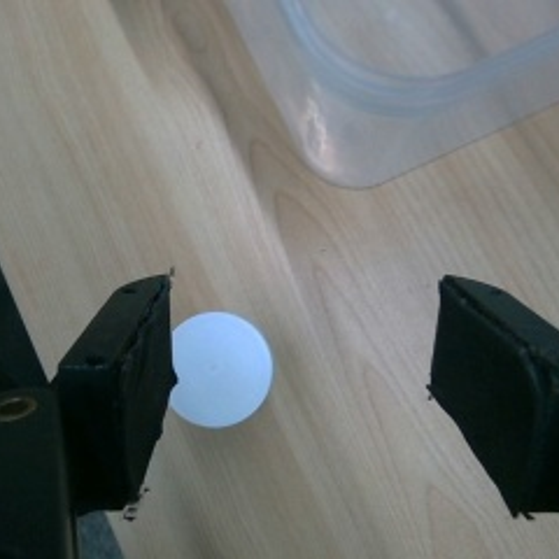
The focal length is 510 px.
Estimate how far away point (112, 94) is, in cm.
24.8
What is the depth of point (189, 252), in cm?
23.6
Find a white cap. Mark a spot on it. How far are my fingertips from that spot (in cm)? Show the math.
Where the fingertips would meet: at (300, 308), depth ≈ 11.2 cm
White cap: at (220, 371), depth ≈ 17.6 cm
Forward = object depth - fingertip depth = 17.6 - 11.2 = 6.4 cm
Right of the fingertips ≈ -2.3 cm
Down from the fingertips ≈ 2.6 cm
Distance = √(forward² + right² + down²) = √(6.4² + (-2.3)² + 2.6²) = 7.3 cm
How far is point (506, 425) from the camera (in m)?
0.078
